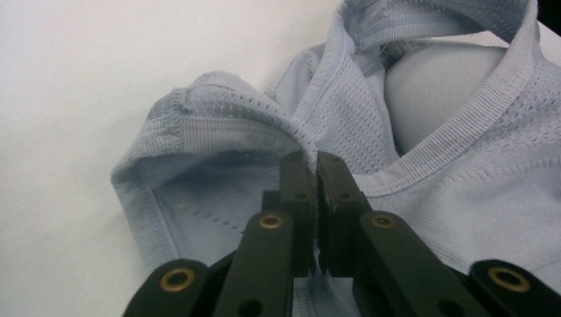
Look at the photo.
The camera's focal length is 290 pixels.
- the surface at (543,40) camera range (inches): 13.9
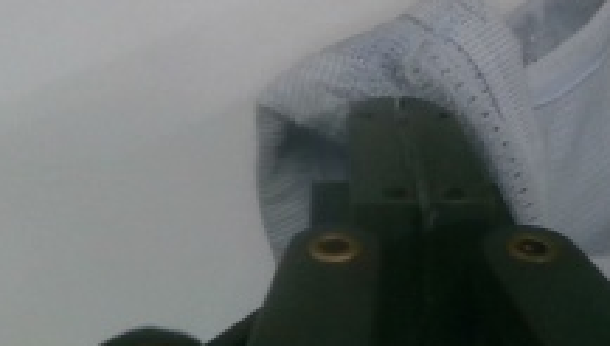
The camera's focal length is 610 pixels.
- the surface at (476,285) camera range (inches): 2.9
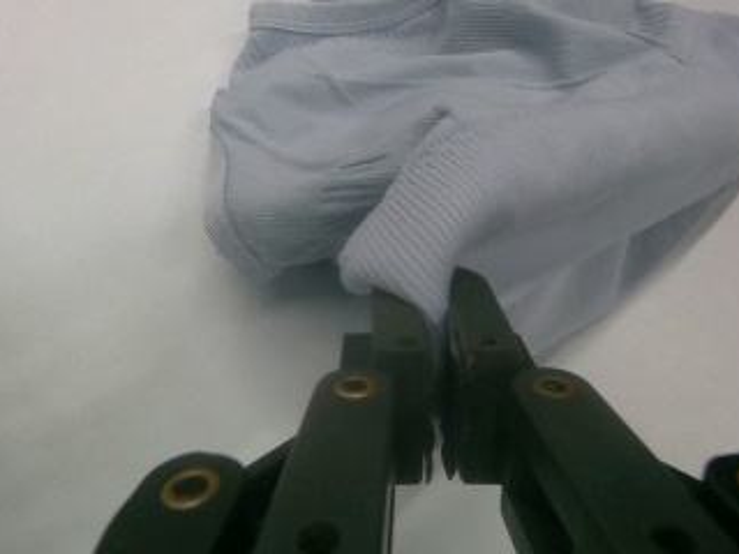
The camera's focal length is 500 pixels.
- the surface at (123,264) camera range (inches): 7.0
